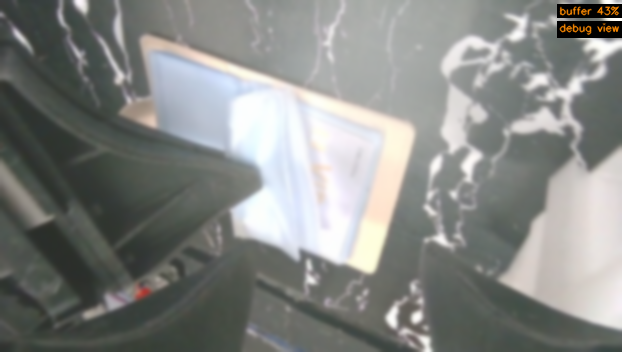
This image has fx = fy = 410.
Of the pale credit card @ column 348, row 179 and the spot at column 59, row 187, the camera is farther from the pale credit card @ column 348, row 179.
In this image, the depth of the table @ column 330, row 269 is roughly 28 cm.
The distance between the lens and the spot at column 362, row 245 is 24 cm.
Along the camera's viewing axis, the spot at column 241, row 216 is 28 cm out.
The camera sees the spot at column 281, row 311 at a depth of 35 cm.
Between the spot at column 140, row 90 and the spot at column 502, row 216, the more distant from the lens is the spot at column 140, row 90.
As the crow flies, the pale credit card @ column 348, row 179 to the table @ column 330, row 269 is 9 cm.
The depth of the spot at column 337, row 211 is 23 cm.
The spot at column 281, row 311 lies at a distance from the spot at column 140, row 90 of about 20 cm.
